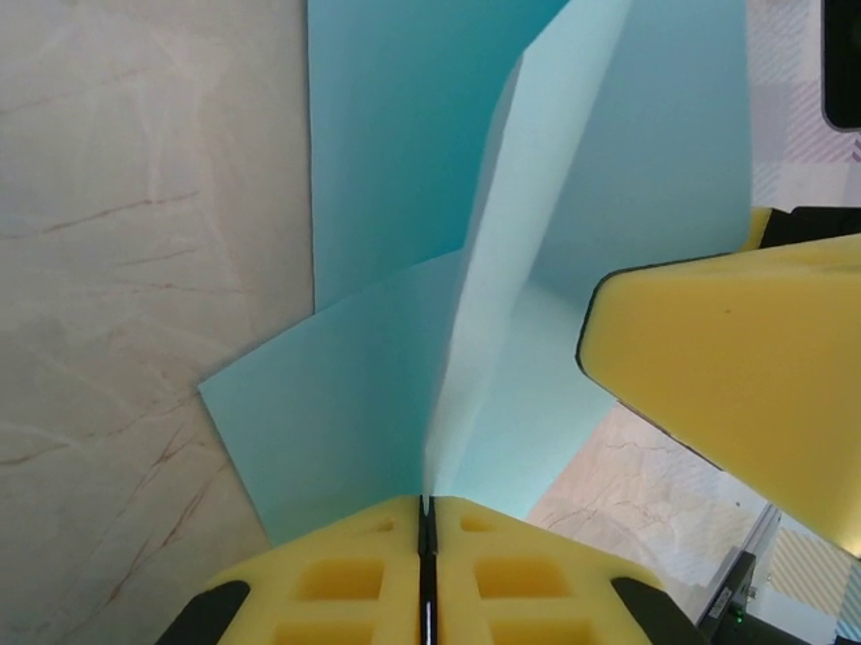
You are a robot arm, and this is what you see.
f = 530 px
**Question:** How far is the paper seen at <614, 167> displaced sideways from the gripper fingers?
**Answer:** 4.0 centimeters to the right

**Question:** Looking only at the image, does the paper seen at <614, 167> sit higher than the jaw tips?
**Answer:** yes

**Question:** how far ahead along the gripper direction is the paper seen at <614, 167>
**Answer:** 4.9 centimeters

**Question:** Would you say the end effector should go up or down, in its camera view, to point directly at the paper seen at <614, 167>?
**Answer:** up

